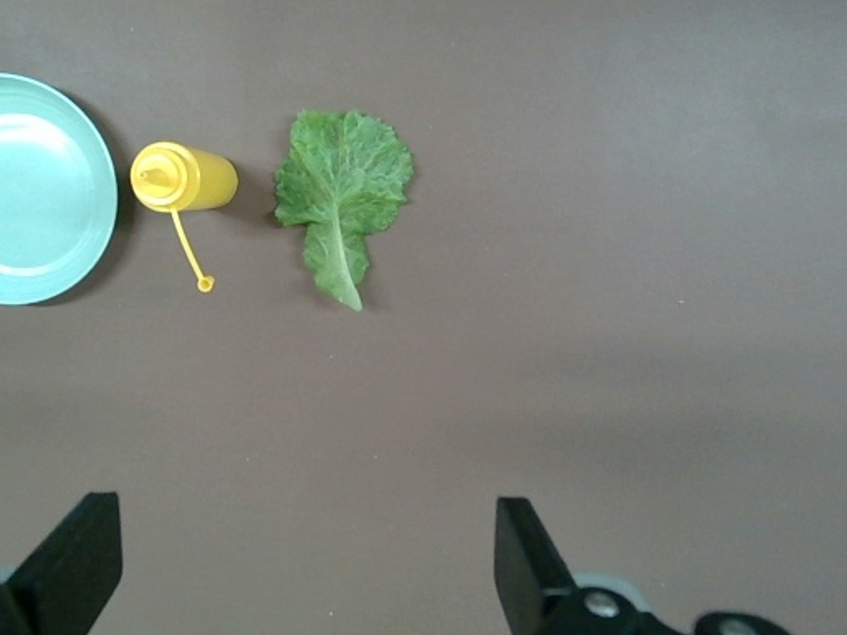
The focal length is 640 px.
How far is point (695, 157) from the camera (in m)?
0.559
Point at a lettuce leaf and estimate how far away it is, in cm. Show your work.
Position in the image: (346, 169)
Edge pixels: (306, 266), (369, 116)
Size in pixels = √((369 − 306)² + (266 − 116)²) = 163 px
Real size ≈ 14.0 cm
Depth = focal length × real size / size in pixels = 640 × 14.0 / 163 = 55.0 cm
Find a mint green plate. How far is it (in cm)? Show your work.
Position in the image: (0, 167)
Edge pixels: (3, 75), (3, 303)
Size in pixels = 303 − 75 = 228 px
Real size ≈ 19.8 cm
Depth = focal length × real size / size in pixels = 640 × 19.8 / 228 = 55.6 cm
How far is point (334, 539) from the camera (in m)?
0.618
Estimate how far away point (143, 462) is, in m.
0.611
